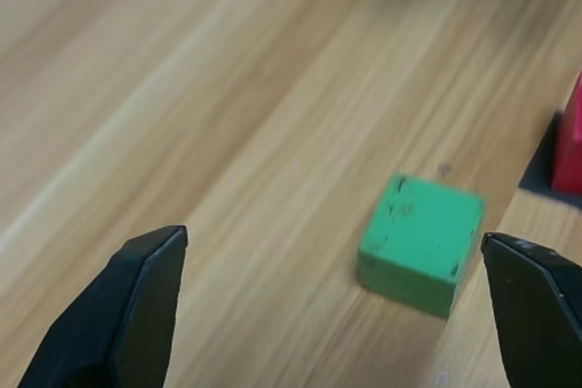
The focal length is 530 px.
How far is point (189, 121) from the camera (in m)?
0.31
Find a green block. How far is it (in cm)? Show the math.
Location: (417, 242)
Opposite edges: (398, 301), (438, 184)
Size in the image = sqrt((438 - 398)^2 + (301 - 184)^2) = 124 px
Real size: about 5.1 cm
Depth = focal length * real size / size in the image = 530 * 5.1 / 124 = 21.8 cm
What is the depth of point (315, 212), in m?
0.26
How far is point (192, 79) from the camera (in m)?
0.33
